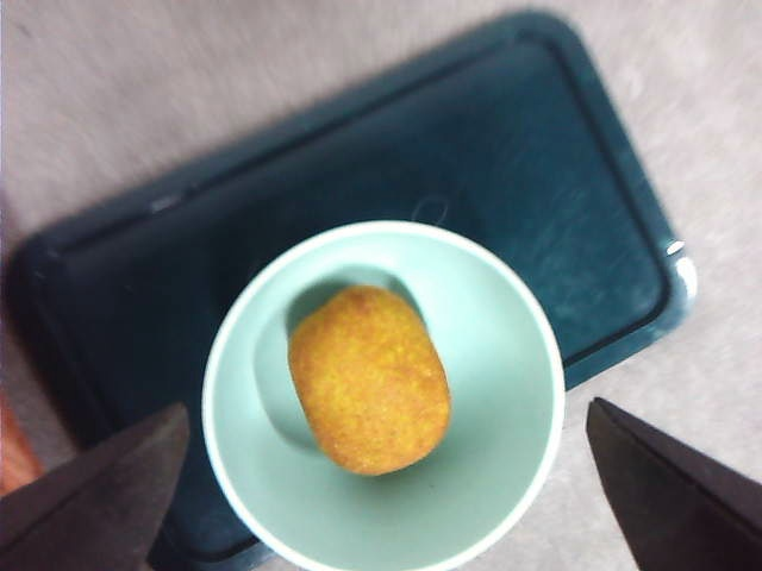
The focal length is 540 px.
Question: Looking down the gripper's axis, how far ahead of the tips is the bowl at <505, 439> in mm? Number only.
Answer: 70

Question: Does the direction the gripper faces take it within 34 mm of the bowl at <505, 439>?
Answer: No

